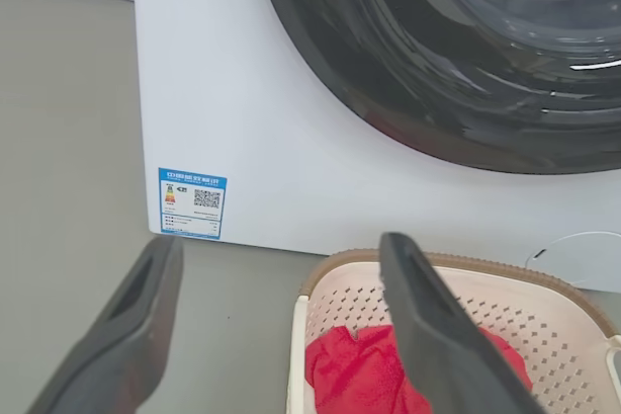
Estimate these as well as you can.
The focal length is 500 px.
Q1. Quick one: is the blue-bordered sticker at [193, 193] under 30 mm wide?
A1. no

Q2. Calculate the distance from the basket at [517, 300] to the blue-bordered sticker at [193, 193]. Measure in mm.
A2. roughly 369 mm

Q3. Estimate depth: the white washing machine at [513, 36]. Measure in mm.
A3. roughly 387 mm

